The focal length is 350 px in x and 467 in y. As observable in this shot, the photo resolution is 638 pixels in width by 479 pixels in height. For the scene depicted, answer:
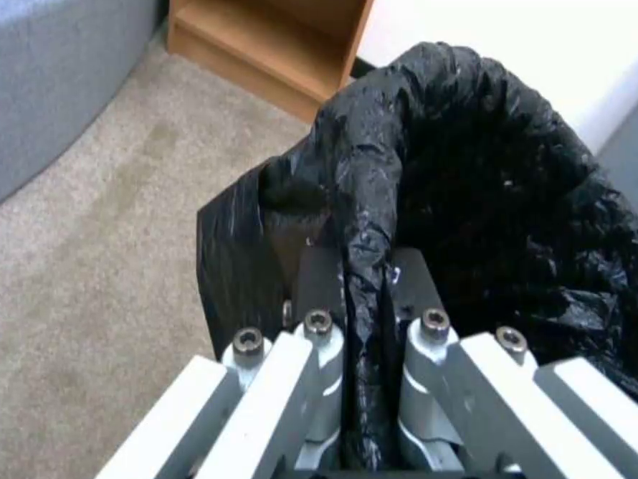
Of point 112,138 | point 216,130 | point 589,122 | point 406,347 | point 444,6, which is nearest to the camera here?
point 406,347

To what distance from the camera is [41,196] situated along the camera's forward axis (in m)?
0.481

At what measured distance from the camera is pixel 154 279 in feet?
1.563

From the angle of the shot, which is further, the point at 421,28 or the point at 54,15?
the point at 421,28

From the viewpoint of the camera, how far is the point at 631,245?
0.191 m

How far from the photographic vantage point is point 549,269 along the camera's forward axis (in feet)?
0.715

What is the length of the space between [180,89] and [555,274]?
0.711 metres

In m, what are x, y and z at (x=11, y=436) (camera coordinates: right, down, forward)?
(-0.293, 0.141, 0.334)

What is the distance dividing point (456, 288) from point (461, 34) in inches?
36.30

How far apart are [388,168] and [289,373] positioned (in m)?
0.062

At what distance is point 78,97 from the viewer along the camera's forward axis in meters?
0.530

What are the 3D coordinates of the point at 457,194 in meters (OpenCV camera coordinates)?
(0.078, -0.019, 0.197)

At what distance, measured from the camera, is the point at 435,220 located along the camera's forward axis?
0.204 m

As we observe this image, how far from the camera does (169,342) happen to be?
438 mm

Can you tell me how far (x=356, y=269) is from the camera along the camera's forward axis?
0.306 ft

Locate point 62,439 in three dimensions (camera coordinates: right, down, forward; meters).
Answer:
(-0.255, 0.149, 0.346)

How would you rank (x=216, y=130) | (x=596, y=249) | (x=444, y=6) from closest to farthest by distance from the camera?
(x=596, y=249) → (x=216, y=130) → (x=444, y=6)

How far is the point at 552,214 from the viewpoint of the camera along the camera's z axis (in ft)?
0.677

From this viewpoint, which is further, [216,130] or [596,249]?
[216,130]

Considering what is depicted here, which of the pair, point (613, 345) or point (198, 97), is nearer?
point (613, 345)

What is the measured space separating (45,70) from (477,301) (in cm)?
54.3

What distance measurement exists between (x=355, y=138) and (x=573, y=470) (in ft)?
0.275

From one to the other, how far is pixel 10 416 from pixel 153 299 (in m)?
0.162
